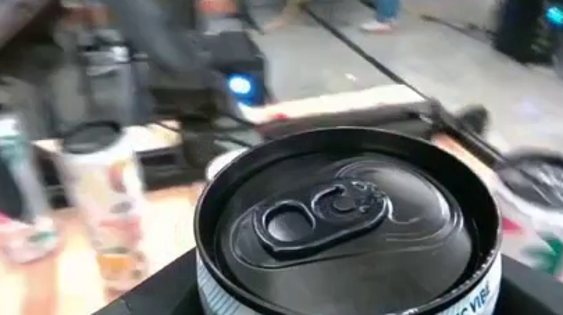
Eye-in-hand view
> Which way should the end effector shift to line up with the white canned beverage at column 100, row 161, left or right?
Left, no doubt.
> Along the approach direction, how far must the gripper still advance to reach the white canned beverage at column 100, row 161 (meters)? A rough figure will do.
Around 0.24 m forward.
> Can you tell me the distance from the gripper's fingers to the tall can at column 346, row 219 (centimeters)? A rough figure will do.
The fingertips are 3 cm from the tall can at column 346, row 219.
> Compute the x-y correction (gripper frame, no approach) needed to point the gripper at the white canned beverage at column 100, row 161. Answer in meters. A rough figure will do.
To line the gripper up with the white canned beverage at column 100, row 161 in its own frame, it should move 0.17 m left and 0.05 m down.
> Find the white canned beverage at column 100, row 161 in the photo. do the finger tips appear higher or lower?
The finger tips are lower in the photo.
